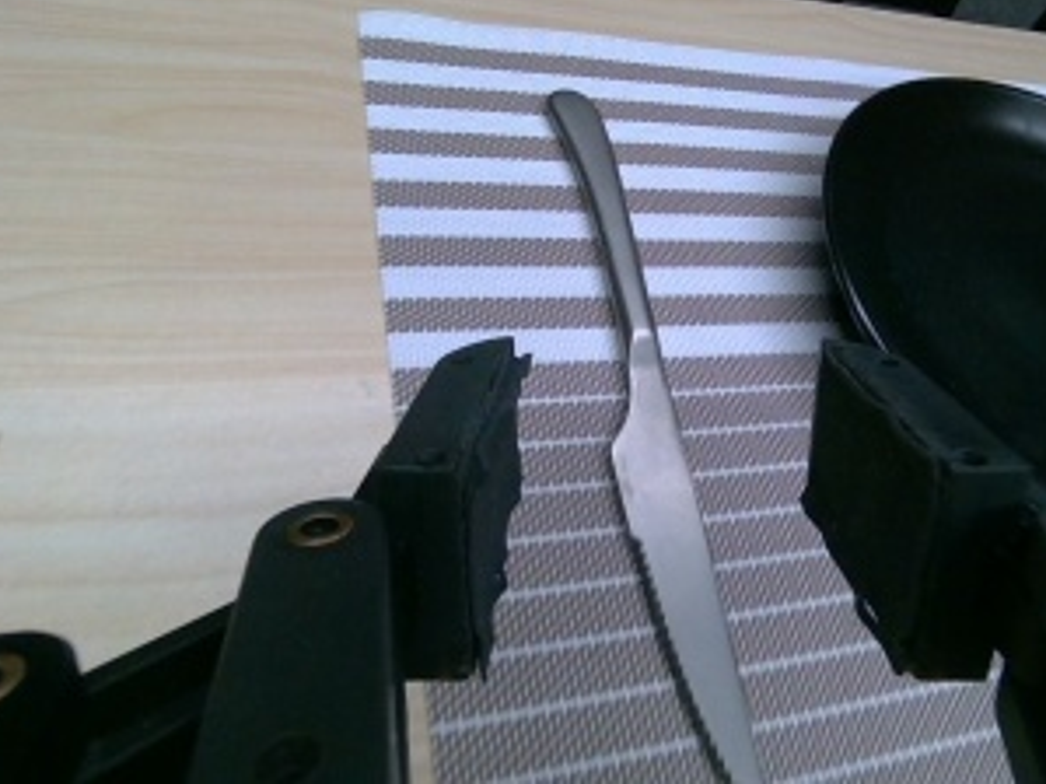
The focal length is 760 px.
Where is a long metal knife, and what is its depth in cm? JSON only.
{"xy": [648, 456], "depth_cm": 20.5}
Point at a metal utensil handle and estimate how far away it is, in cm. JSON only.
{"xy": [575, 120], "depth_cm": 26.2}
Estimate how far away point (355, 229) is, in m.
0.222
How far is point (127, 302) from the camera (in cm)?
19.2
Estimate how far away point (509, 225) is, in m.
0.237
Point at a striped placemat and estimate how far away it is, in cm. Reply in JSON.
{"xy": [722, 117], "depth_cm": 29.4}
